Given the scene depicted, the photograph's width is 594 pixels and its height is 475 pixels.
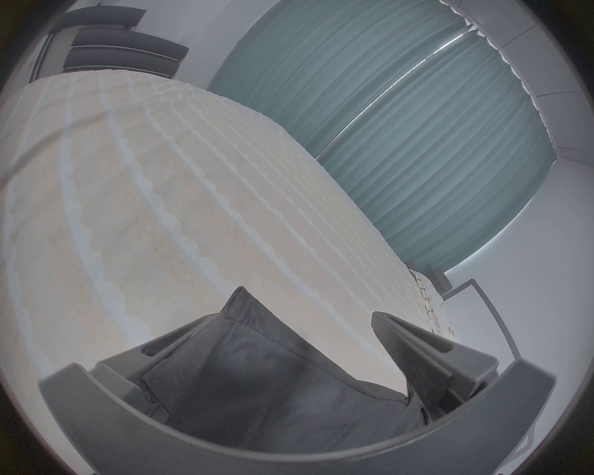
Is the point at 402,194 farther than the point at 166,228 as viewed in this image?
Yes

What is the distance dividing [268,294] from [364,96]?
1476mm

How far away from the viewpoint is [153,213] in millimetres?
119

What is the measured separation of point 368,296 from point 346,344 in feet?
0.533

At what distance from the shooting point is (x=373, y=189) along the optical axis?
1.211 metres

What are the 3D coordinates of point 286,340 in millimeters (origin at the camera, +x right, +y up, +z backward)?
(-8, -90, -126)

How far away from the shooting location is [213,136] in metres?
0.276

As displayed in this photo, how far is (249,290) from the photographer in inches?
5.89

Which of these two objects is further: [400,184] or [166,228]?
[400,184]

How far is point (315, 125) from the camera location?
116.2cm

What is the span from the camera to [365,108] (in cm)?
96.1

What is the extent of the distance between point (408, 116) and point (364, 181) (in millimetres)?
630

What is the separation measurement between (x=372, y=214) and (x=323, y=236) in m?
1.143

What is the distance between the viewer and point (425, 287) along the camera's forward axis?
3.025ft

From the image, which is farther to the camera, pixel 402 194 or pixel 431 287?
pixel 402 194

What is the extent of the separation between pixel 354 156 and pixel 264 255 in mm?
1279

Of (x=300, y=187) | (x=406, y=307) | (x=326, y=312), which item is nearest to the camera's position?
(x=326, y=312)

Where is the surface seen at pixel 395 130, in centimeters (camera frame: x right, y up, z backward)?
(74.4, 80.7, -94.6)

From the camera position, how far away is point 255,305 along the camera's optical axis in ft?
0.441

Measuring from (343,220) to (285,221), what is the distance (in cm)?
31.1

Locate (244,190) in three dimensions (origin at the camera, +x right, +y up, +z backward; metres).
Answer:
(-0.083, 0.076, -0.244)

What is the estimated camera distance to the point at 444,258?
1.191 m

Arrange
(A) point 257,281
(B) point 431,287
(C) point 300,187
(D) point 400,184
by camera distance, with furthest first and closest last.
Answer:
1. (D) point 400,184
2. (B) point 431,287
3. (C) point 300,187
4. (A) point 257,281
